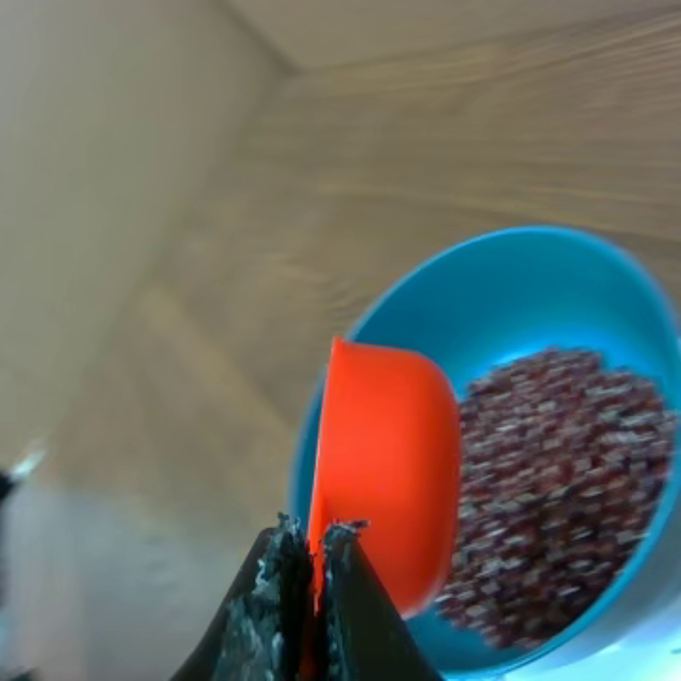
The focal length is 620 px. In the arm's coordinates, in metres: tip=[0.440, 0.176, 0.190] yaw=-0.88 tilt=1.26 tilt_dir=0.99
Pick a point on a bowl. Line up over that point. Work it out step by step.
Bowl: at (528, 290)
Where the gripper would land: below the picture
Offset right in the picture ≈ 0.001 m
Offset up in the picture ≈ 0.152 m
Picture right, in the arm's axes = (cos(yaw), sin(yaw)) = (cos(-0.88), sin(-0.88)) = (0.637, -0.771)
Picture up, in the arm's axes = (-sin(yaw), cos(yaw)) = (0.771, 0.637)
Move = offset right × picture right + offset up × picture up = 0.001 × (0.637, -0.771) + 0.152 × (0.771, 0.637) = (0.118, 0.096) m
Goal = tip + move = (0.440, 0.176) + (0.118, 0.096) = (0.558, 0.272) m
Length of the move = √(0.118² + 0.096²) = 0.152 m
Lined up to begin with (within 0.02 m)? 0.152 ≥ 0.02, so no
